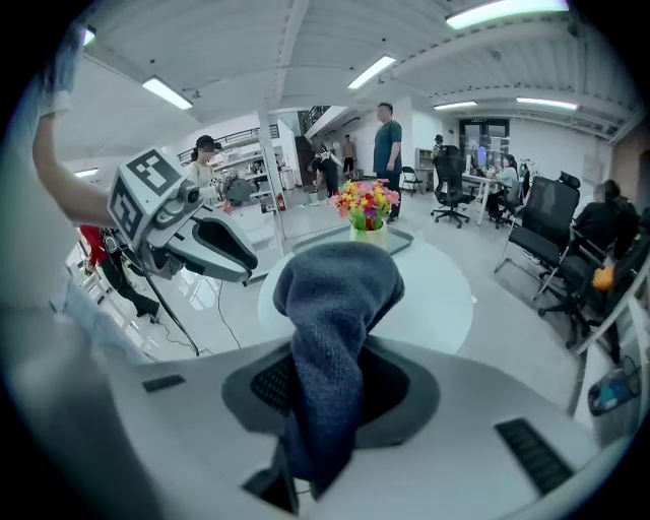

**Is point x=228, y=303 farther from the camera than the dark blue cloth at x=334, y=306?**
Yes.

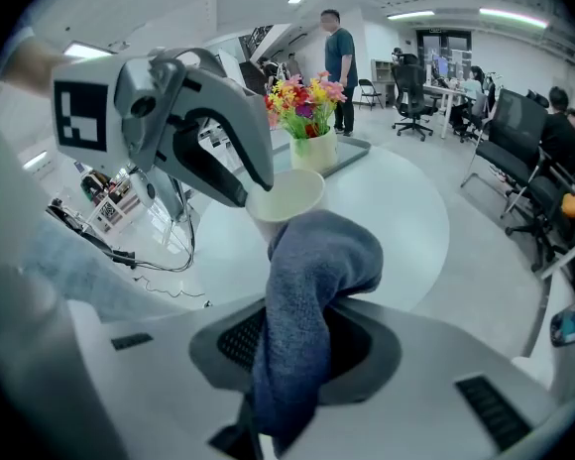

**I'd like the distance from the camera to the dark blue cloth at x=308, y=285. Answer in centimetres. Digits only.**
7.1

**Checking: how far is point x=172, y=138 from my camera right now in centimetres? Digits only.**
8.9

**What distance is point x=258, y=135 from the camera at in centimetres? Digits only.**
10.0

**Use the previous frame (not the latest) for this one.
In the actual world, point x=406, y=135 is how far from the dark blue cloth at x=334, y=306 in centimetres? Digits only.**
485.7

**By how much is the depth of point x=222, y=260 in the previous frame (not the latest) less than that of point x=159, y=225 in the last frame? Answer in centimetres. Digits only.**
157.6

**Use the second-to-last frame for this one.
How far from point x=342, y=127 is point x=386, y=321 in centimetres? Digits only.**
614.9

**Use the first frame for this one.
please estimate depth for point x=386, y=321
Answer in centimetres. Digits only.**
23.7

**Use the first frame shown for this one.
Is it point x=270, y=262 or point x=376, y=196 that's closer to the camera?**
point x=376, y=196

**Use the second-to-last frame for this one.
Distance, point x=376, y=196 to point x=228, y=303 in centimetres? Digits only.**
147.8

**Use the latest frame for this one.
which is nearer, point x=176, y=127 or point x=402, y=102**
point x=176, y=127

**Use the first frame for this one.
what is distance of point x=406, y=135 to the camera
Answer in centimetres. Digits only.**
308.6

